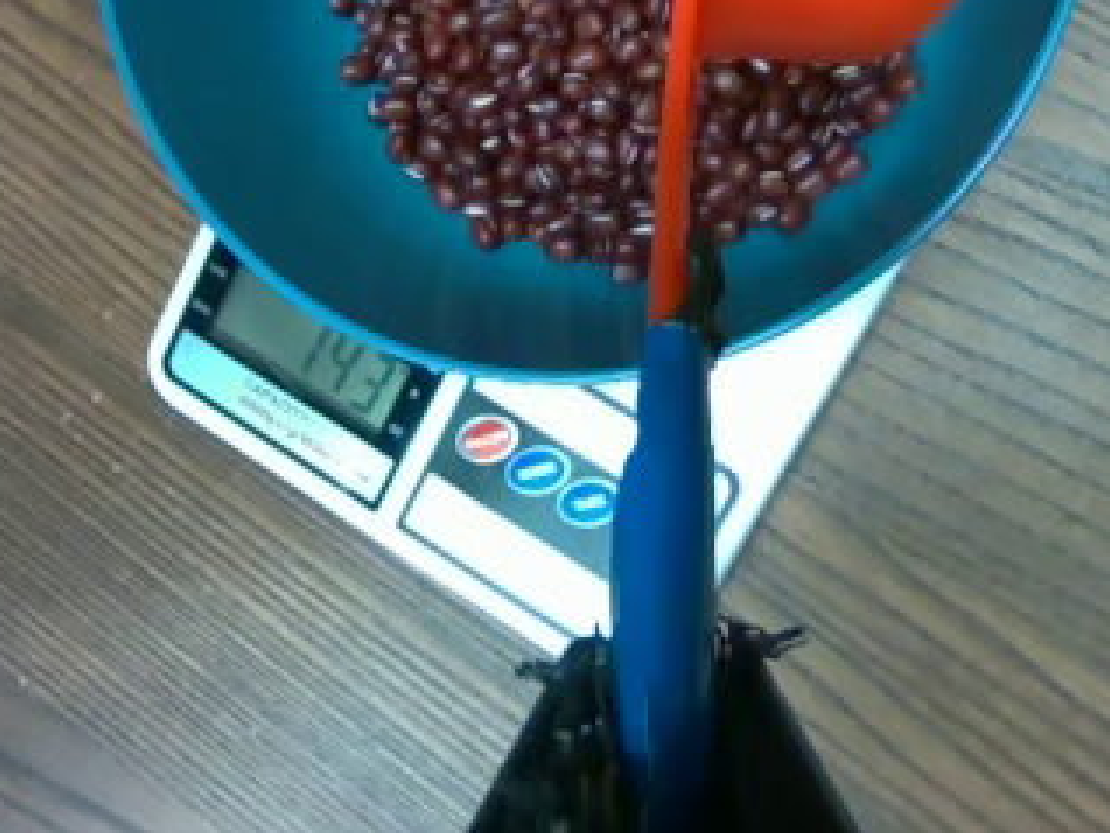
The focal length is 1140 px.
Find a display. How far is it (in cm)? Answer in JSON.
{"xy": [365, 379], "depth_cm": 27.4}
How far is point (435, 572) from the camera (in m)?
0.27
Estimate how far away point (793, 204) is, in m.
0.23
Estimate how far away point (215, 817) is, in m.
0.29
